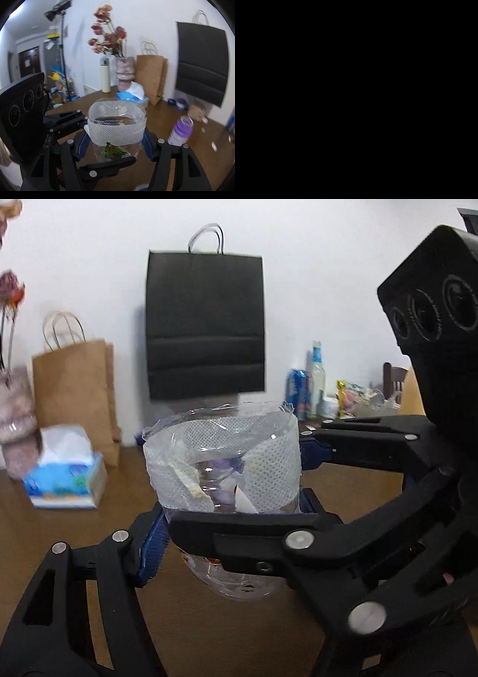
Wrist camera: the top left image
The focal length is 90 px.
Teleop here, how wide is the white flask near column 105, row 76 so I can set the jaws, in metres? Answer in JSON.
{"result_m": 0.064}
Camera distance of the cup near column 117, row 129, in metres? Answer in JSON.
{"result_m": 0.077}
Give me the range from the camera to the purple bottle near column 181, row 132. I need it in metres. Answer in JSON.
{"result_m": 0.182}
Estimate, in the real 3D scene, the distance from the white flask near column 105, row 76 to the cup near column 117, row 129. I need it in metres. Answer in JSON.
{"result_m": 0.523}
